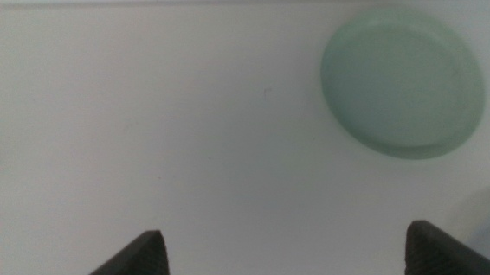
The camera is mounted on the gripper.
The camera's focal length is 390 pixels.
What's the mint green bowl @ (402, 86)'s width? Tell me briefly.

The span of the mint green bowl @ (402, 86) from edge to edge is 19.2 cm.

Depth of the mint green bowl @ (402, 86) from the viewer? Tell me briefly.

The distance between the lens and the mint green bowl @ (402, 86) is 45.3 cm.

